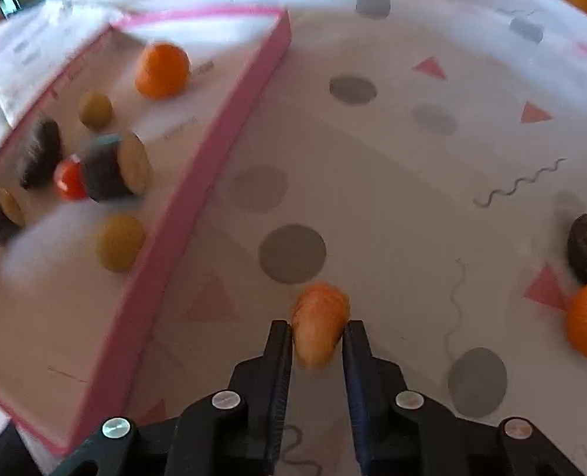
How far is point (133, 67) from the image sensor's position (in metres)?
0.26

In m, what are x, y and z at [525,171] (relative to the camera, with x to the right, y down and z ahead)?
(0.138, -0.040, 0.181)

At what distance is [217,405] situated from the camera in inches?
2.96

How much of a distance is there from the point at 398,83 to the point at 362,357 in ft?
0.62

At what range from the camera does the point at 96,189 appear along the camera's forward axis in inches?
6.57

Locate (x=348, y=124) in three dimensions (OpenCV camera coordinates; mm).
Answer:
(32, -66, 202)

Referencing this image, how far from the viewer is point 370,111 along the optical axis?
0.675 feet

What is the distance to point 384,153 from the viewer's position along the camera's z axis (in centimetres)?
19.0

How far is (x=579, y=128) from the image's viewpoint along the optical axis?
0.19 m

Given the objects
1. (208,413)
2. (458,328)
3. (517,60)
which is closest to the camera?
(208,413)

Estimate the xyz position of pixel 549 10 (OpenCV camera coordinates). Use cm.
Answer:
(26.4, -24.0, 24.9)

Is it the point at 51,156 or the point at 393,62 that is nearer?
the point at 51,156

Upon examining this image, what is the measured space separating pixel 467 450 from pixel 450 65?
9.86 inches

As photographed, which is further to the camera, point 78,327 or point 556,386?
point 78,327

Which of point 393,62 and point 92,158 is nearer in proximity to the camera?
point 92,158

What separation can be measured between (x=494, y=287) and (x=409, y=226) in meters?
0.05

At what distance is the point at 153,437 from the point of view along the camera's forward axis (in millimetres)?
69

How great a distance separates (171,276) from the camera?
0.535ft

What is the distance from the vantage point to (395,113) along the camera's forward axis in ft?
0.67

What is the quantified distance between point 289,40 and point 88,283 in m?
0.21

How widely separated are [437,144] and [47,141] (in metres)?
0.25

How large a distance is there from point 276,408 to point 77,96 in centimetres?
30.5

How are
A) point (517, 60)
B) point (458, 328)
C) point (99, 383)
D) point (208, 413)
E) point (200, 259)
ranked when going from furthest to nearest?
point (517, 60), point (200, 259), point (458, 328), point (99, 383), point (208, 413)
